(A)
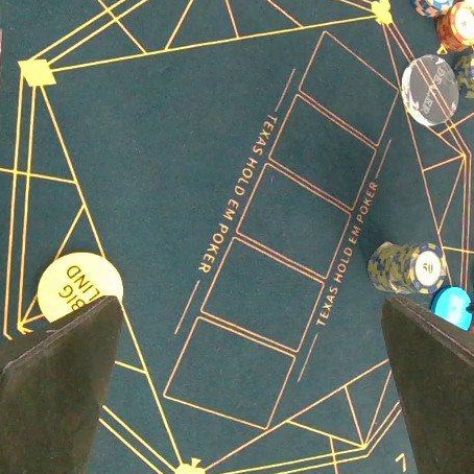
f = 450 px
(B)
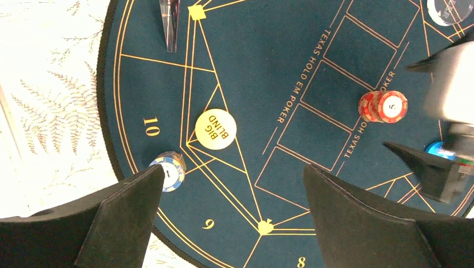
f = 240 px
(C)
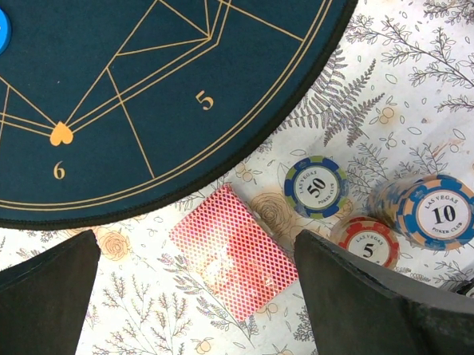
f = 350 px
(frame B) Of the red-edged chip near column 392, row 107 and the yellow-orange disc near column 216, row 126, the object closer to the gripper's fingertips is the yellow-orange disc.
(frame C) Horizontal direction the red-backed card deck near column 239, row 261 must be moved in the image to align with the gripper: left.
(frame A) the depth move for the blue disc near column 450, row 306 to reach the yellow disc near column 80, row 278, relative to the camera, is closer
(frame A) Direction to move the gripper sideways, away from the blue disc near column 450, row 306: left.
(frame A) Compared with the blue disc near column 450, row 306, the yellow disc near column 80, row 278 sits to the left in the photo.
